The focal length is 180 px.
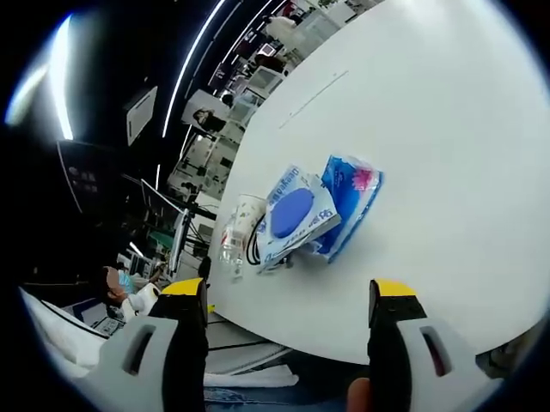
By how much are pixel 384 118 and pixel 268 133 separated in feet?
1.64

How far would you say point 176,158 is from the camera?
4.73 meters

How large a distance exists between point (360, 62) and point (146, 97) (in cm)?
365.6

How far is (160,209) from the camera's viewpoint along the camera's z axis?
2.478 feet

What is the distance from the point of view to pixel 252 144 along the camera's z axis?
2.598 ft

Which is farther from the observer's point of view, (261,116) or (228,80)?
(228,80)

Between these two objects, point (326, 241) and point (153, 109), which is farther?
point (153, 109)

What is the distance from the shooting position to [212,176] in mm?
4761

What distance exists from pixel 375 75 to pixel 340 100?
0.335ft

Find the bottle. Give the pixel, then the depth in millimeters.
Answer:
[230, 243], 397 millimeters

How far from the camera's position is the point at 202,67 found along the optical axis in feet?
13.36

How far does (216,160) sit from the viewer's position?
4.70 metres

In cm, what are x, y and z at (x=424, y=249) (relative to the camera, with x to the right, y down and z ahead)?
(12.8, 4.5, 12.6)

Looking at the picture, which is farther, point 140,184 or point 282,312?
point 140,184

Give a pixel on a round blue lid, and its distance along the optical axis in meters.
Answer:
(295,217), 0.225 meters

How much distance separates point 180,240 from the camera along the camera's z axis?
0.63 metres

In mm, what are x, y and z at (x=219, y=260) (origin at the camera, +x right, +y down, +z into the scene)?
(-216, 198, 552)

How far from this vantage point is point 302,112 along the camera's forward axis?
47.7cm

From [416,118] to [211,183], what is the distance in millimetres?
5093
